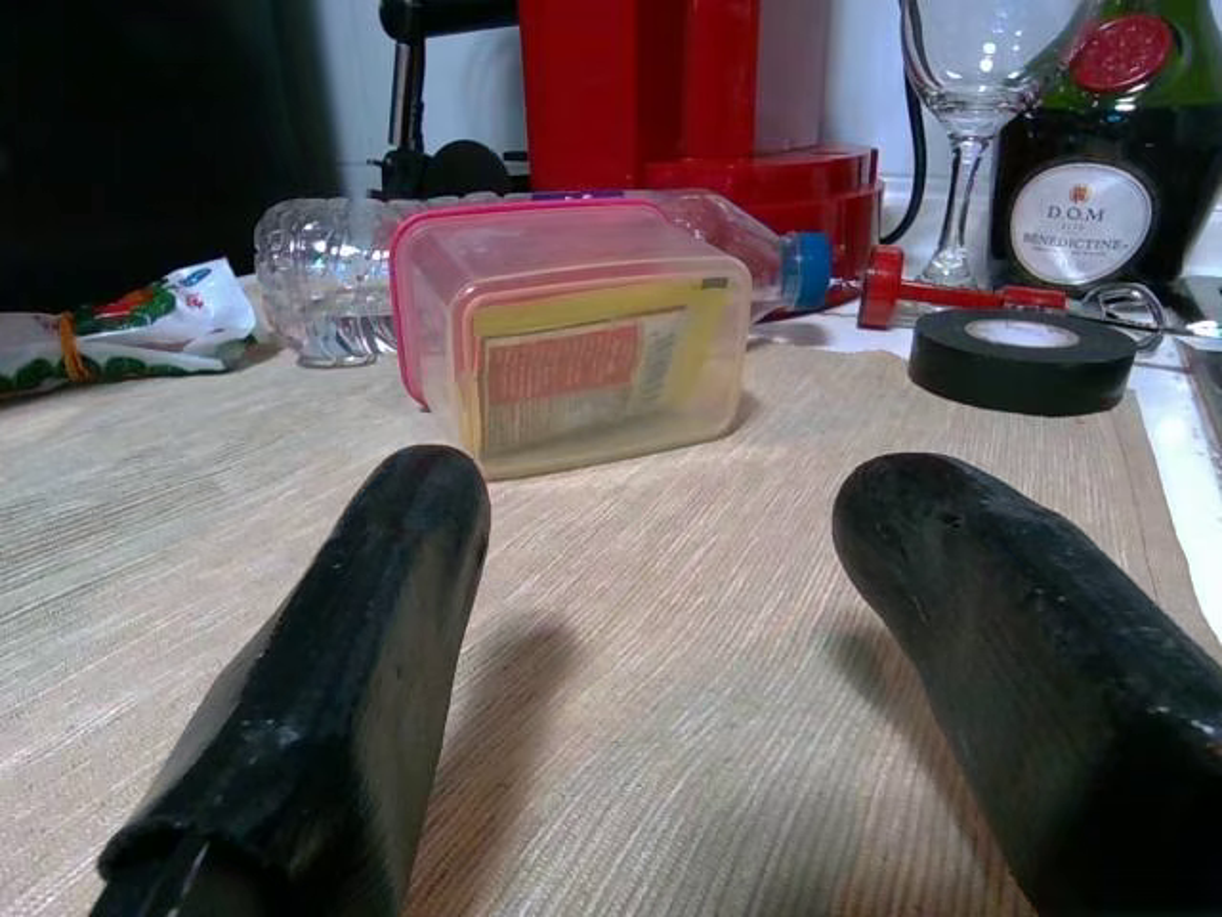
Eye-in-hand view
Suppose a light puff of air blows the food packet at (180, 325) slightly toward the camera's right. Do the food packet at (180, 325) and the bottle at (1110, 170) end up closer together or further apart?
Answer:
closer together
To drag the food packet at (180, 325) away from the bottle at (1110, 170), should I pull it rightward in the picture?
Answer:
no
